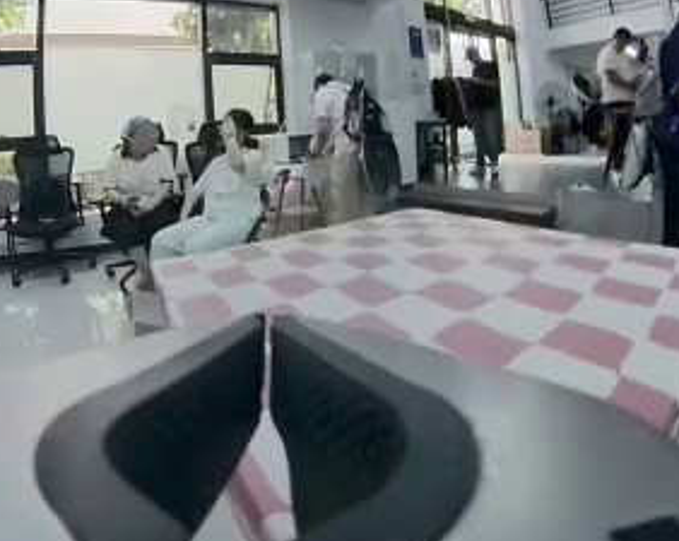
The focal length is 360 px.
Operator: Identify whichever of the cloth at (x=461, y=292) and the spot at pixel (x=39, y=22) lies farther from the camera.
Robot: The spot at pixel (x=39, y=22)
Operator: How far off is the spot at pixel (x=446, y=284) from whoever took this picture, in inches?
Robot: 20.8 in
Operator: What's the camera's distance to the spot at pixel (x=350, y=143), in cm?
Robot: 235.8 cm
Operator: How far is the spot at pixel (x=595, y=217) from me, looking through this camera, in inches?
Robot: 106.9 in
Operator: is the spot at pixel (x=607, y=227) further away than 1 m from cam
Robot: Yes
